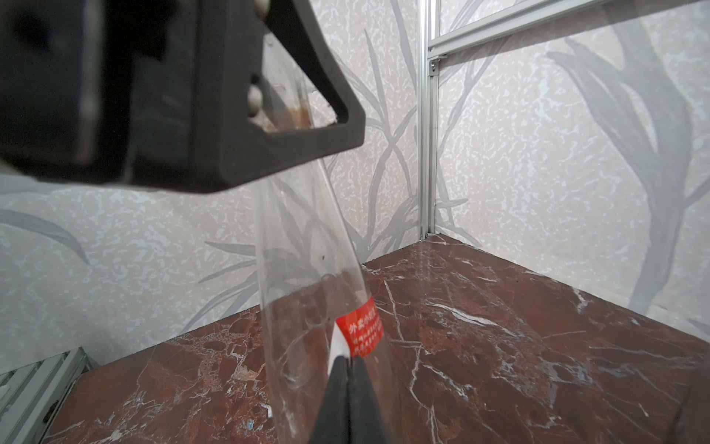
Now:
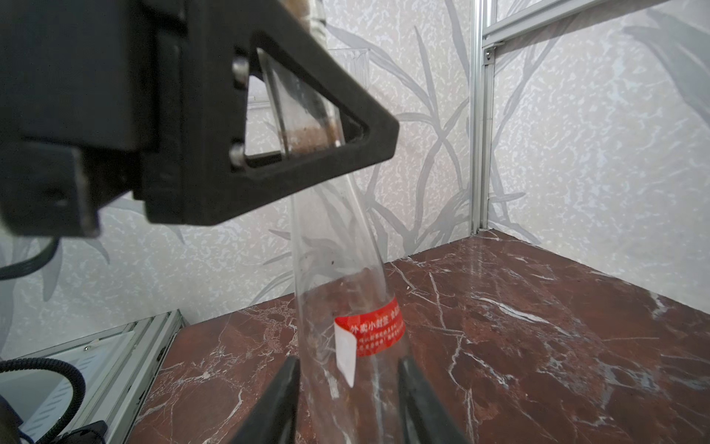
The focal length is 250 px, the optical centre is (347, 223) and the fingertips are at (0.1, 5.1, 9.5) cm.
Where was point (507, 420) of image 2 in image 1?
[470, 436]
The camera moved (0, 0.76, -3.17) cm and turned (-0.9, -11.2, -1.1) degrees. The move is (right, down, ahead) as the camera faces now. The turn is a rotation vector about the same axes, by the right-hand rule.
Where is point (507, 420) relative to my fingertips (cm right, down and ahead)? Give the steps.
In image 1: (470, 436)
Lens distortion: small
With the camera's turn undone = (470, 436) rotated by (0.9, 11.2, 1.1) degrees = (531, 459)
Disparity in y = 459 - 420 = 39 px
Pixels from centre = 459 - 223 = 236 px
Depth = (focal length × move down - pixels from centre × move ahead) / disparity = (250 × 0.76 - 236 × (-3.17)) / 39 = (190 - (-748.12)) / 39 = 938.12 / 39 = 24.1 cm
Right of the camera ≈ 15.6 cm
Down from the camera ≈ 17.8 cm
Offset = (right, down, depth) - fingertips = (15.6, 17.8, 24.1) - (0.1, 5.1, 9.5) = (15.5, 12.7, 14.6) cm
Would closing now pinch that exact spot? no
